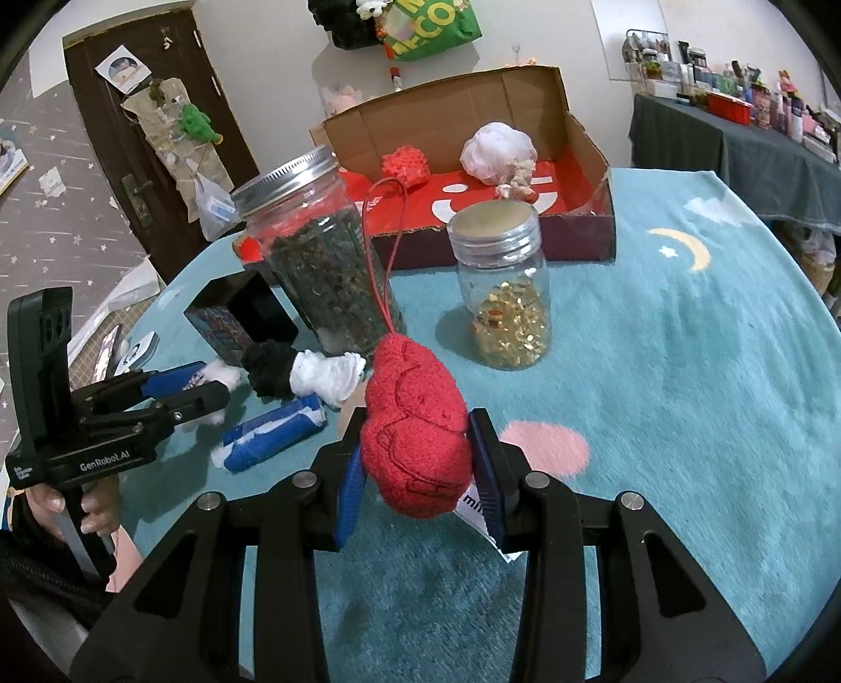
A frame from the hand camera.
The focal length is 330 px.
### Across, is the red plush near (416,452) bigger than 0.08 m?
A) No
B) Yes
A

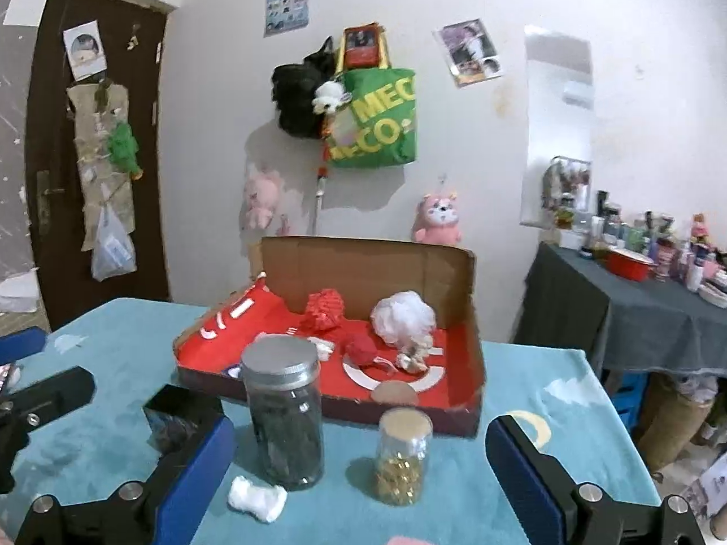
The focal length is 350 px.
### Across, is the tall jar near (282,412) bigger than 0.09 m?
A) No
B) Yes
A

